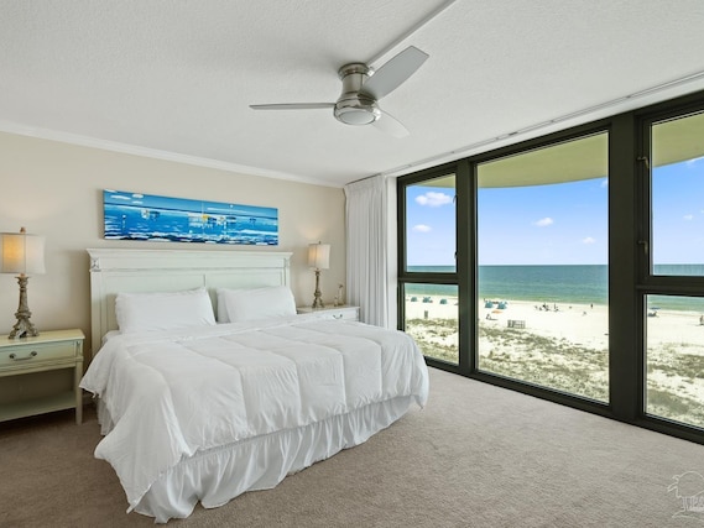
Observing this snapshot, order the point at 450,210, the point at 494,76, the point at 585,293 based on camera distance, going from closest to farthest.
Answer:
the point at 494,76, the point at 585,293, the point at 450,210

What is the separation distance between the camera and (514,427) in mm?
2877

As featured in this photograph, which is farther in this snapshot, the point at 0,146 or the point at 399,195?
the point at 399,195

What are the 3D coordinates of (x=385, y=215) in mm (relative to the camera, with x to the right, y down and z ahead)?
(439, -626, 4902)

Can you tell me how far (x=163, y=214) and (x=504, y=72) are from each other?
3433 mm

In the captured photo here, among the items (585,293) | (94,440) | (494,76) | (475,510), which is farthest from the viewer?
(585,293)

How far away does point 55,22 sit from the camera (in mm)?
1921

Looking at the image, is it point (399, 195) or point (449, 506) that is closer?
point (449, 506)

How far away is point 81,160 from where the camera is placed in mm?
3609

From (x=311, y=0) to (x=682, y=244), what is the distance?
3.00 m

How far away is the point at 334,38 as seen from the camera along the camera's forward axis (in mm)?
2020

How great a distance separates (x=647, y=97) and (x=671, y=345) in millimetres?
1843

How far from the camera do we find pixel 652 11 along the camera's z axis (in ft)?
5.79

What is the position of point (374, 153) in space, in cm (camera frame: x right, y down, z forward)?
(24, -118, 406)

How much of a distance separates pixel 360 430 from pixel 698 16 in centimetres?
305

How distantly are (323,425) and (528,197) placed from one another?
10.1 feet

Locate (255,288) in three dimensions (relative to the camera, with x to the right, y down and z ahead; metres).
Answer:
(-1.11, 0.29, 4.41)

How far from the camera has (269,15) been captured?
1.84 meters

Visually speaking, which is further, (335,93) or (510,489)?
(335,93)

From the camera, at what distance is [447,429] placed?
2.86 metres

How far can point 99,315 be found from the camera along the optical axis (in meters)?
3.55

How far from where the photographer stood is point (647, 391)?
9.45ft

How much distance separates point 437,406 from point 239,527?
198cm
